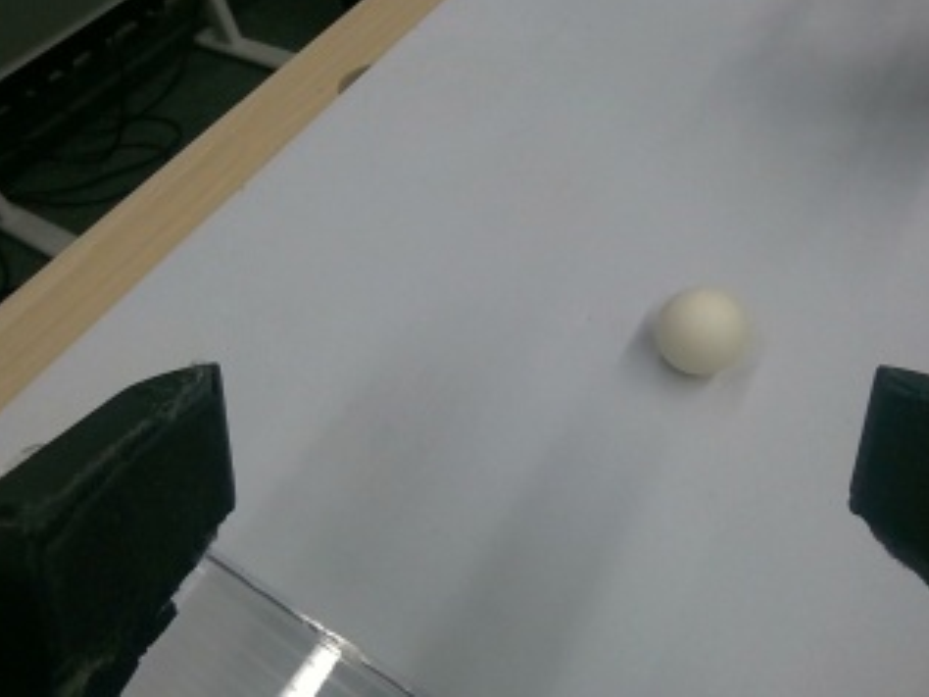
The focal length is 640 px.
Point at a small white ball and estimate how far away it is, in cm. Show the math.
Location: (704, 327)
Opposite edges: (657, 332), (745, 332)
Span in pixels = 745 - 657 = 88 px
Real span ~ 3.8 cm
Depth = focal length * real span / span in pixels = 640 * 3.8 / 88 = 27.6 cm
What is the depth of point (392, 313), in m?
0.350
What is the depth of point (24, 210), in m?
1.574
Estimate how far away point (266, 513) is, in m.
0.291
